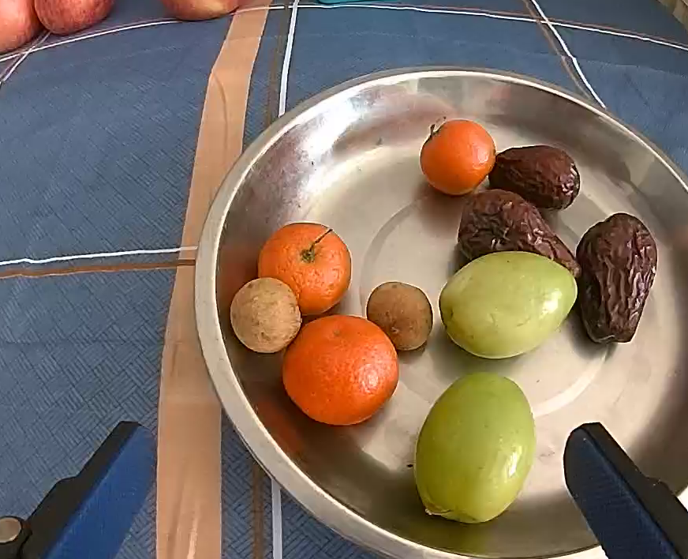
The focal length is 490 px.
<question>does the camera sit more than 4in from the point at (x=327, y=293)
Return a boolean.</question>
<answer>True</answer>
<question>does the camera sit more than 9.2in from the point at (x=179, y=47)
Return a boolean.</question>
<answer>True</answer>
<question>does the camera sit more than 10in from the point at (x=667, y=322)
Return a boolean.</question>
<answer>False</answer>
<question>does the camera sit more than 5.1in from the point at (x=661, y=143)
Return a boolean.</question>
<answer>True</answer>
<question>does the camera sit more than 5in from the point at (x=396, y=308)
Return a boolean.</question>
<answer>True</answer>
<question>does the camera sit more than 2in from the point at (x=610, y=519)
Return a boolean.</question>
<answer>True</answer>
